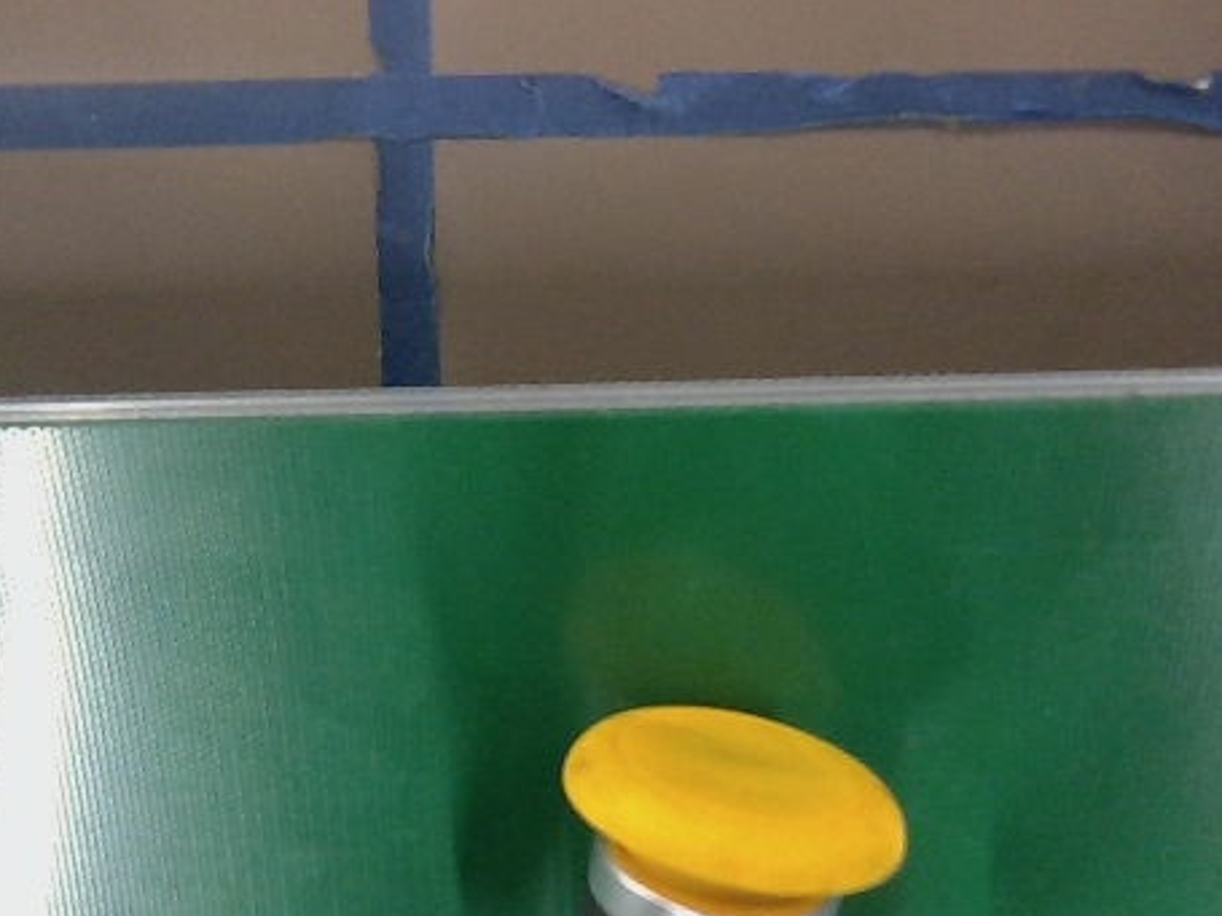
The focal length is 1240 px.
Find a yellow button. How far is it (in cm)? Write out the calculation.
Position in the image: (731, 809)
Endpoints: (576, 811), (898, 811)
Size in pixels = 898 - 576 = 322 px
Actual size ~ 3.9 cm
Distance = focal length * actual size / size in pixels = 1240 * 3.9 / 322 = 15.0 cm
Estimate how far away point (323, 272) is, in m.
0.210
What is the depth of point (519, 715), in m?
0.161
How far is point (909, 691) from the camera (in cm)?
16.0
